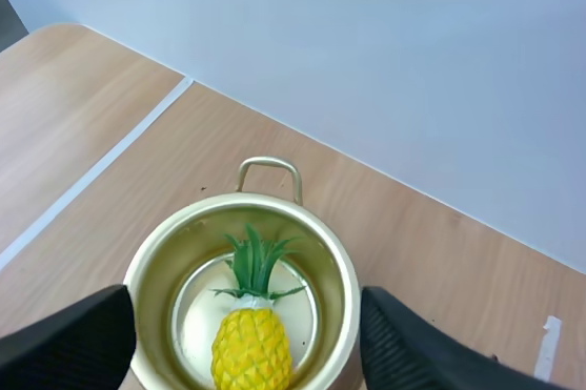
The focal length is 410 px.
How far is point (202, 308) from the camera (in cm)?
33.1
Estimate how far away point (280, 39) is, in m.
0.365
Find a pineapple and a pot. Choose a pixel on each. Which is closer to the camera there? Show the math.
Pineapple: pixel (251, 367), depth: about 26.9 cm
Pot: pixel (177, 267), depth: about 33.0 cm
Comparison: 26.9 < 33.0
Answer: pineapple
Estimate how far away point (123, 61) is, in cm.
49.6
